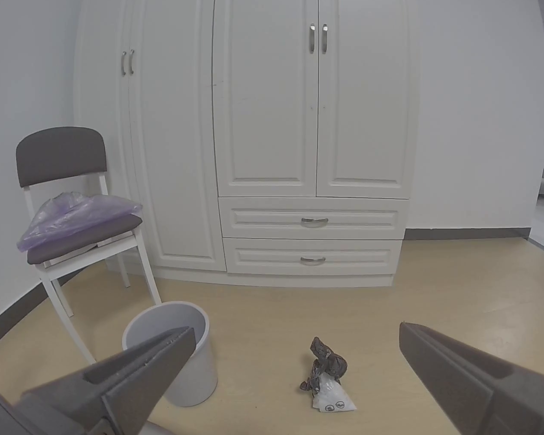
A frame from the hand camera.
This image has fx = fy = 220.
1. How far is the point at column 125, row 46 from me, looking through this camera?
Depth: 730 mm.
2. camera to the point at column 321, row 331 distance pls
Depth: 764 mm.
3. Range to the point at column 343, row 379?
Around 563 mm.
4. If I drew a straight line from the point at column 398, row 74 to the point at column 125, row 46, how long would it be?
Best guess: 1140 mm.
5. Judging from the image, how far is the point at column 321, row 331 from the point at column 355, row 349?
They're about 141 mm apart.
